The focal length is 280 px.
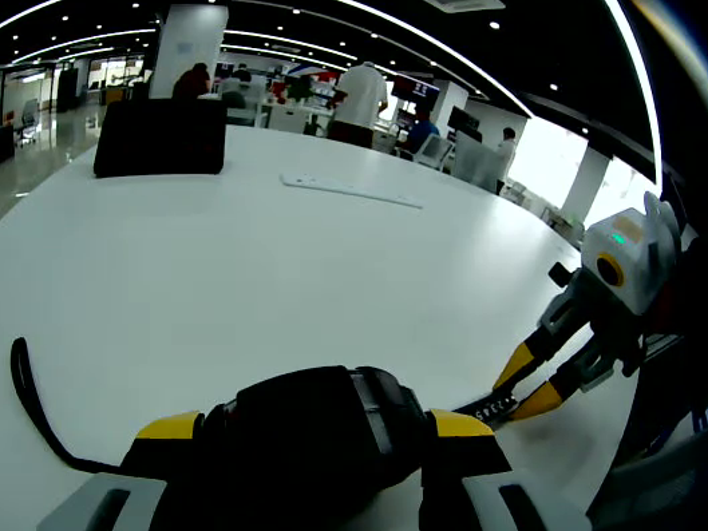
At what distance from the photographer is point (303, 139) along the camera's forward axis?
85.1 centimetres

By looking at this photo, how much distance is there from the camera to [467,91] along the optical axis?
5392 millimetres

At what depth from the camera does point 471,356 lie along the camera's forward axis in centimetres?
24.2

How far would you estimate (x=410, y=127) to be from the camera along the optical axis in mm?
3362

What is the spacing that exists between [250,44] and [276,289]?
7171mm

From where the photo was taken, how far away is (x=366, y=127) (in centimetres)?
255.2

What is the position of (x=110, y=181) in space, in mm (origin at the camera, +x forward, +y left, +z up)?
(293, 355, 132)

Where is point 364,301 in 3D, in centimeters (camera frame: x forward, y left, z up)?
(25.9, -1.0, -3.3)

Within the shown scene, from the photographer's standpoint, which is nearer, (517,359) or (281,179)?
(517,359)

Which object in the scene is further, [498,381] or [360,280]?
[360,280]

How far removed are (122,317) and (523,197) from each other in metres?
6.04

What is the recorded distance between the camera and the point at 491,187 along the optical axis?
1.74 m

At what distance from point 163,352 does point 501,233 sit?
76.3 centimetres

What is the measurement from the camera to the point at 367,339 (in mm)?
220

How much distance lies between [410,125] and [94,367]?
152.11 inches

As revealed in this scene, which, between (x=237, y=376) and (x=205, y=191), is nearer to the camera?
(x=237, y=376)

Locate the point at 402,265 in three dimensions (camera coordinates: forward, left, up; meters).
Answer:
(0.340, -0.058, 0.000)

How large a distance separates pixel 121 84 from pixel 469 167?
20.907 ft

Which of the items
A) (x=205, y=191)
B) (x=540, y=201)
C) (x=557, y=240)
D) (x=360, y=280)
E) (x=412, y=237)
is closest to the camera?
(x=360, y=280)

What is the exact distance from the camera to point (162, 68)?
10.723 feet

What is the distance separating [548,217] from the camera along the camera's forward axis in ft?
14.95

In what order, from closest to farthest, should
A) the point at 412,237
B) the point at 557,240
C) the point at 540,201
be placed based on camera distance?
the point at 412,237, the point at 557,240, the point at 540,201
